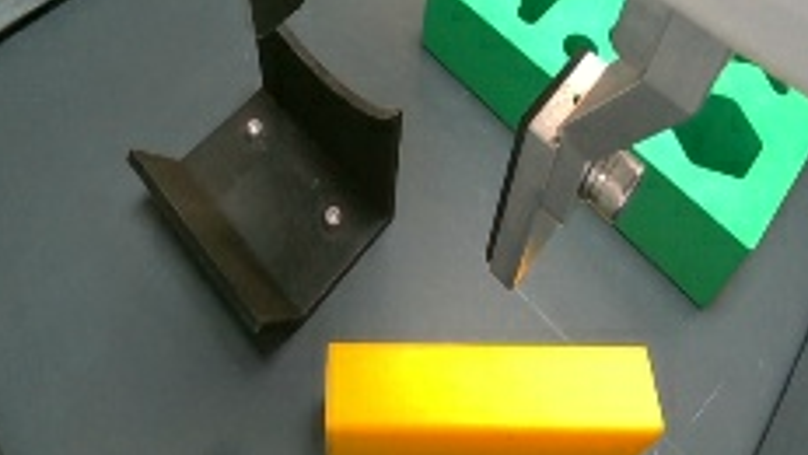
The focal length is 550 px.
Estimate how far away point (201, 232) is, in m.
0.298
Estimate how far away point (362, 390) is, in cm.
24.5
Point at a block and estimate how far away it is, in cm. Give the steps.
Pixel: (533, 407)
Edges: (327, 407), (659, 407)
Span in pixels = 659 − 327 = 332 px
Physical span ≈ 14.8 cm
Distance from the camera = focal length × physical span ÷ span in pixels = 550 × 14.8 ÷ 332 = 24.5 cm
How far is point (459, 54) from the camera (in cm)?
38.4
